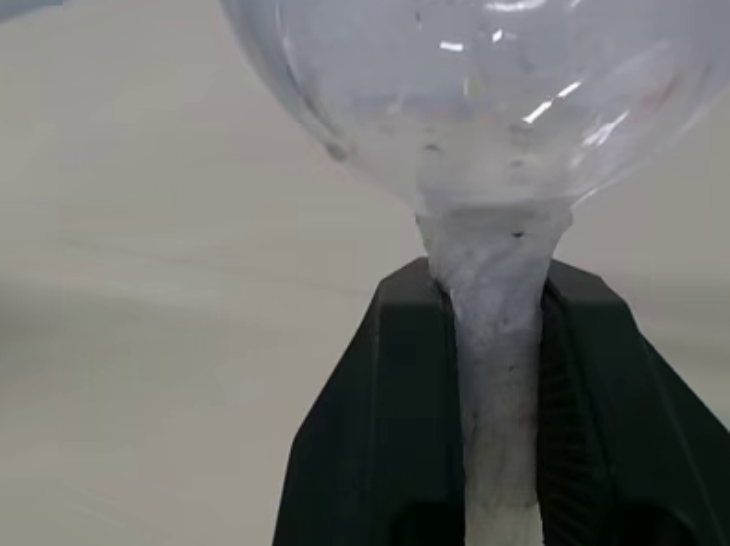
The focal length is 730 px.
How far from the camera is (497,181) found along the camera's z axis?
80 mm

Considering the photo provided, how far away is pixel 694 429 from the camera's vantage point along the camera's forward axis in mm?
65

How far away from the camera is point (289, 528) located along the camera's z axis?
0.203 feet

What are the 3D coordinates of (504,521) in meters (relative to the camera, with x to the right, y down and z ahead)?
(0.016, 0.028, 0.083)

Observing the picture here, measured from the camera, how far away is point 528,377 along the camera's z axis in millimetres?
80

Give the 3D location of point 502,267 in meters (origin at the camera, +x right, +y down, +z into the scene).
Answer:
(0.015, -0.001, 0.076)

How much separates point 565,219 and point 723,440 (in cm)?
2.7

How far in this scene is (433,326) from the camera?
73 mm

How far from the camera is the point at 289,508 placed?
63 millimetres

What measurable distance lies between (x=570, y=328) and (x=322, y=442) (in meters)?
0.028

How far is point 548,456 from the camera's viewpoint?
7.6 centimetres

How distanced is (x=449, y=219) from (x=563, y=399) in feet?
0.069

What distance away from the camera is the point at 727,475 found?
0.062m

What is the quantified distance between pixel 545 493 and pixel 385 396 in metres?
0.024

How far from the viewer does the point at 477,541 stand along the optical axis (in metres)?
0.084

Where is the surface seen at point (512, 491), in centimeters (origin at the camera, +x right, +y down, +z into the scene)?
(1.7, 2.5, 8.3)
